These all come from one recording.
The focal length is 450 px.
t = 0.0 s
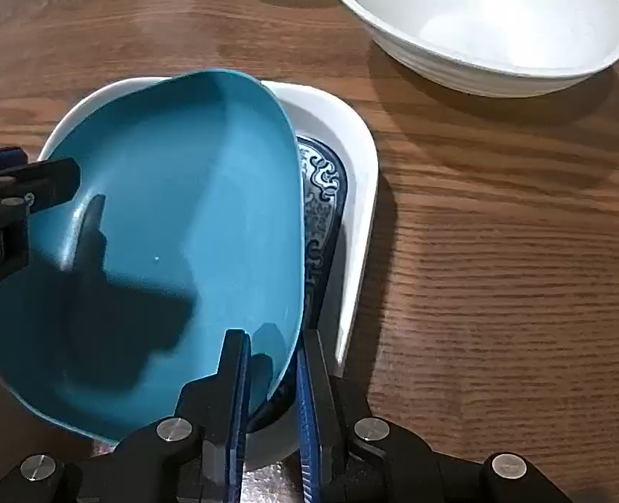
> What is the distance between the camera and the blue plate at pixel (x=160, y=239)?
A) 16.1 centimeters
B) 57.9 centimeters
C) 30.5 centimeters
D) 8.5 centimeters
A
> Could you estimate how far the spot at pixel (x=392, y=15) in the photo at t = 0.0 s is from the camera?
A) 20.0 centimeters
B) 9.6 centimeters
A
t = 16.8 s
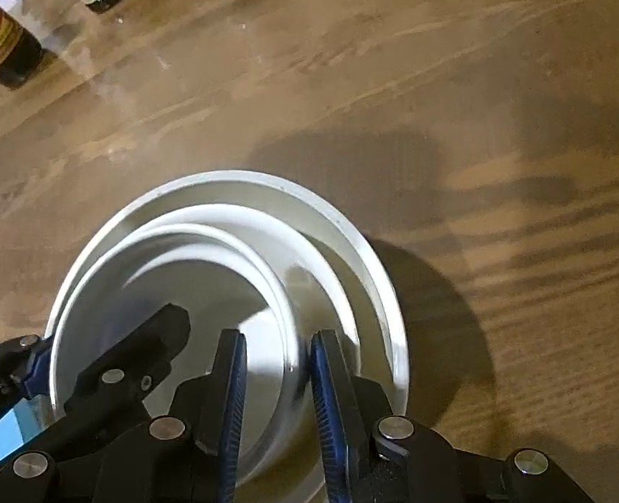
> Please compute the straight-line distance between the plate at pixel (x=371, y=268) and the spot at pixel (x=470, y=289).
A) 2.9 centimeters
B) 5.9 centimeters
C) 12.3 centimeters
B
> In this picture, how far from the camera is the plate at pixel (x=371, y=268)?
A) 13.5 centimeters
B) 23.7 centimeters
A
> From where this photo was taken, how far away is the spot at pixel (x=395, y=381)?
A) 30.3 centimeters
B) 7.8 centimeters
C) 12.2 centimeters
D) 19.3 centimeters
C
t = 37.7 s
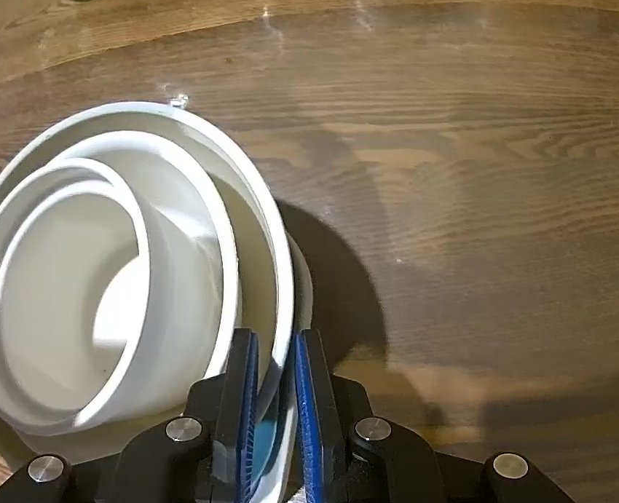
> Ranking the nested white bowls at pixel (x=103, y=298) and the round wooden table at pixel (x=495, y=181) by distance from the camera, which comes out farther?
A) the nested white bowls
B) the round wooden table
B
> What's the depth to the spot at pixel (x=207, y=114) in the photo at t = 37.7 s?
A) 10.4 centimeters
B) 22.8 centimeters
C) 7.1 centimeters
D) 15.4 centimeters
B
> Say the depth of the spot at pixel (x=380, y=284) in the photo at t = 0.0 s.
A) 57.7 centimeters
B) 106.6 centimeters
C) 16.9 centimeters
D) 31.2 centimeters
C
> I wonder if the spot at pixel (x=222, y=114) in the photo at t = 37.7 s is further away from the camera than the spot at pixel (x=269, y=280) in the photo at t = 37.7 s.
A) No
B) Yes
B
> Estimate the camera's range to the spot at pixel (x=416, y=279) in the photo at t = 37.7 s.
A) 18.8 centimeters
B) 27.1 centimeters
A
